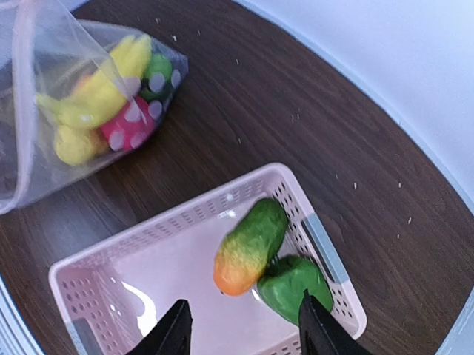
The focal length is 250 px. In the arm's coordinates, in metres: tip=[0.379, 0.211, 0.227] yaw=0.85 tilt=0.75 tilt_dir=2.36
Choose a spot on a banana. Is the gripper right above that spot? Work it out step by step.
Banana: at (98, 101)
Spot straight below the gripper: (235, 280)
Offset right in the picture ≈ -0.151 m
Offset up in the picture ≈ 0.180 m
Picture right, in the arm's axes = (cos(yaw), sin(yaw)) = (cos(0.85), sin(0.85)) = (0.660, 0.751)
Picture up, in the arm's axes = (-sin(yaw), cos(yaw)) = (-0.751, 0.660)
Move = offset right * picture right + offset up * picture up = -0.151 * (0.660, 0.751) + 0.180 * (-0.751, 0.660) = (-0.235, 0.005) m
Goal = tip + move = (0.379, 0.211) + (-0.235, 0.005) = (0.144, 0.216) m
Distance to move = sqrt((-0.235)^2 + 0.005^2) = 0.235 m
Lined up (within 0.02 m)? 0.235 >= 0.02, so no
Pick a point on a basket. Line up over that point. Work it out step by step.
Basket: at (114, 288)
Spot straight below the gripper: (235, 280)
Offset right in the picture ≈ -0.160 m
Offset up in the picture ≈ -0.024 m
Picture right, in the arm's axes = (cos(yaw), sin(yaw)) = (cos(0.85), sin(0.85)) = (0.660, 0.751)
Picture up, in the arm's axes = (-sin(yaw), cos(yaw)) = (-0.751, 0.660)
Move = offset right * picture right + offset up * picture up = -0.160 * (0.660, 0.751) + (-0.024) * (-0.751, 0.660) = (-0.088, -0.136) m
Goal = tip + move = (0.379, 0.211) + (-0.088, -0.136) = (0.291, 0.075) m
Distance to move = sqrt((-0.088)^2 + (-0.136)^2) = 0.162 m
Already lined up (within 0.02 m)? 0.162 >= 0.02, so no
